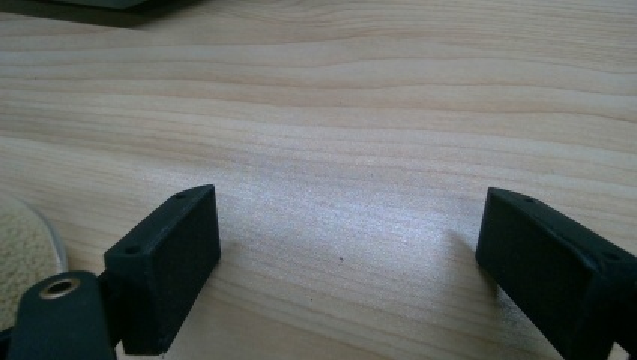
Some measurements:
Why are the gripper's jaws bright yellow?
They aren't yellow; the jaws are a very dark, nearly black colour.
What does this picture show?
Two dark gripper jaws are held apart over a mostly bare, light wood-grain surface, with part of a round container of pale grains at the left edge.
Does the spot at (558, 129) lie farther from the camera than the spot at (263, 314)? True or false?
True.
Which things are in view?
Two gripper jaws, wood-grain surface, round container of pale grains, dark object at top left
